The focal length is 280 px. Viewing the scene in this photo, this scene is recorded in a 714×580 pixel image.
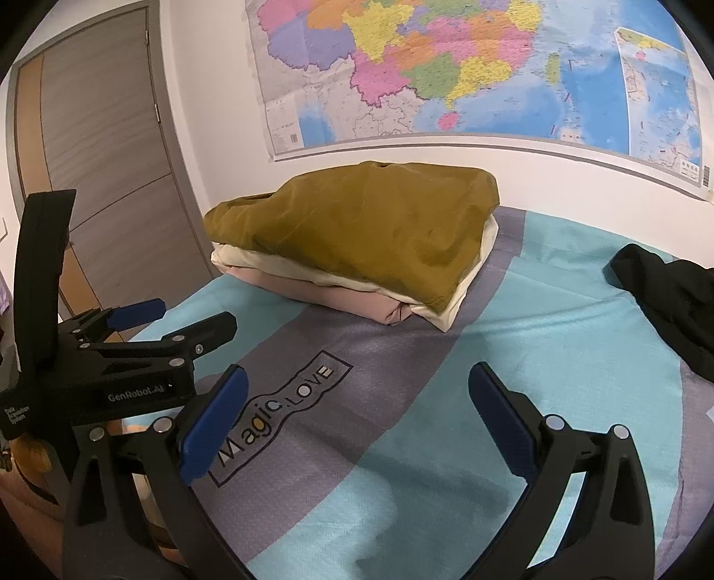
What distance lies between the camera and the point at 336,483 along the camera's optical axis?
150 millimetres

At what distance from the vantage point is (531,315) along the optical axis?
0.24 m

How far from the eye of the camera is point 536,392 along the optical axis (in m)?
0.17

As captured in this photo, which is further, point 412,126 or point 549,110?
point 412,126

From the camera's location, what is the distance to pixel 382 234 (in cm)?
23.6

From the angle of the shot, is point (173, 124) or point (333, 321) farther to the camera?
point (173, 124)

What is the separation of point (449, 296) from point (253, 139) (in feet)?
2.49

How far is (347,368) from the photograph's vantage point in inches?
9.53

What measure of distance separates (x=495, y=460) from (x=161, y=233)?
148.0 centimetres

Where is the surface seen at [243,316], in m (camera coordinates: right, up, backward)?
(-0.147, -0.032, -0.333)

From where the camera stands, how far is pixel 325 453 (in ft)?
0.56

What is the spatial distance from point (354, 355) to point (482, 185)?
0.706 ft

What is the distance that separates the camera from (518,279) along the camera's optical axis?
299 millimetres

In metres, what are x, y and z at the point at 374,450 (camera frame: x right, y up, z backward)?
(0.011, -0.112, -0.170)

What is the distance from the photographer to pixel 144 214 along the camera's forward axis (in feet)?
3.26

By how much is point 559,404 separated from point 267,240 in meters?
0.32

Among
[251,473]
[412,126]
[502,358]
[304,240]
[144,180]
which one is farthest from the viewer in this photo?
[144,180]

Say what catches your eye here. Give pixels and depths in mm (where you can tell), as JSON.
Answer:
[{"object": "grey door", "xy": [103, 147]}, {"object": "bed sheet", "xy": [536, 321], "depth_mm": 236}, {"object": "crumpled black garment", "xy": [674, 304]}, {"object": "mustard garment", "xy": [375, 228], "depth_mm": 239}]
